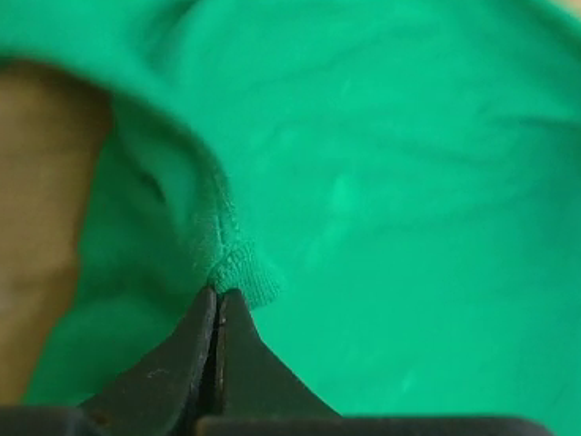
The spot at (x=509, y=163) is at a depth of 42.7 centimeters.
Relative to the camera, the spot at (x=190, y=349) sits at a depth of 10.2 centimeters.
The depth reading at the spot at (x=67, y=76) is 22.5 centimeters.
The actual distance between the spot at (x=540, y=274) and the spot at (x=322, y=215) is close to 23.2 centimeters.
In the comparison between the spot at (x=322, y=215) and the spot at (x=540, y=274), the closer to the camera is the spot at (x=322, y=215).
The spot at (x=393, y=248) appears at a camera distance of 35.7 centimeters.
